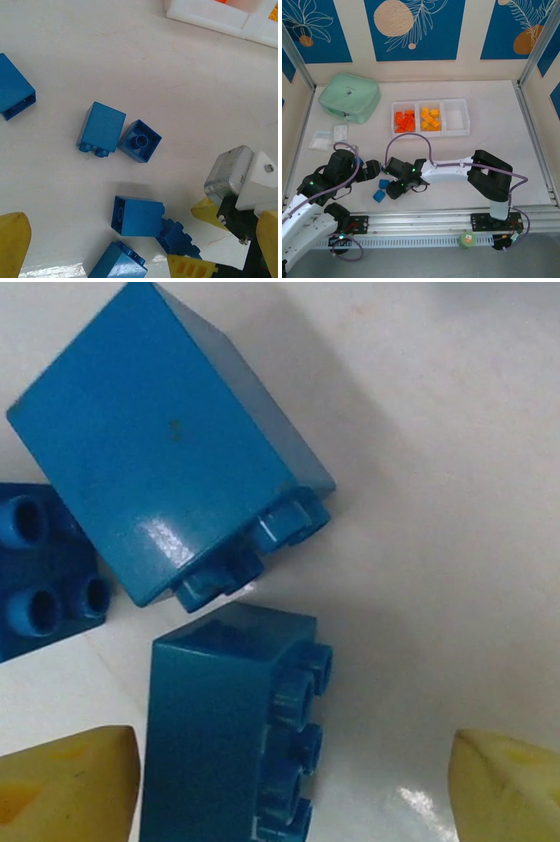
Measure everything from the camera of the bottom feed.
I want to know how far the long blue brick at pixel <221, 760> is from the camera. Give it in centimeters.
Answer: about 8cm
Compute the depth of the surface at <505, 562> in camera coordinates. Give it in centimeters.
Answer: about 10cm
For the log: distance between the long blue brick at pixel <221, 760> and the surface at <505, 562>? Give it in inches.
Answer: about 2in
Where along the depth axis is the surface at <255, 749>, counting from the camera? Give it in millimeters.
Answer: about 79mm
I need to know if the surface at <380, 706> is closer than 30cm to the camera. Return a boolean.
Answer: true
